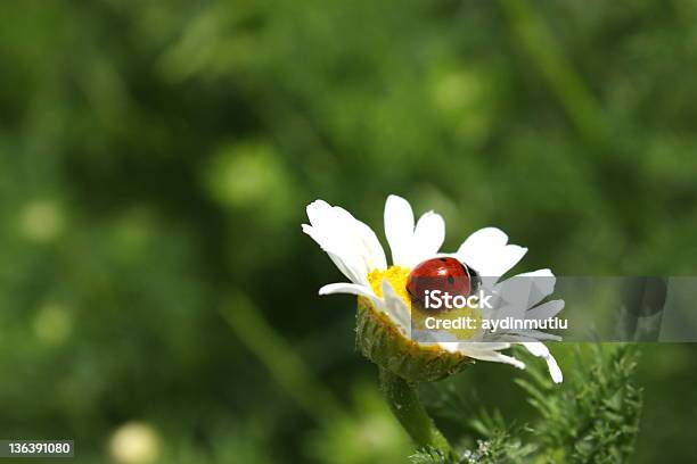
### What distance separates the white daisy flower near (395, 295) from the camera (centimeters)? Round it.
13

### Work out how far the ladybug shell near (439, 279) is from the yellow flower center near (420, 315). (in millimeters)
4

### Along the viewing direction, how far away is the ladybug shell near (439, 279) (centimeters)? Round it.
14

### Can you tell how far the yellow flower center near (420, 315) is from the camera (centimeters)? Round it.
14

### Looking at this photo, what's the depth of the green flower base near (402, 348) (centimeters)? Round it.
13

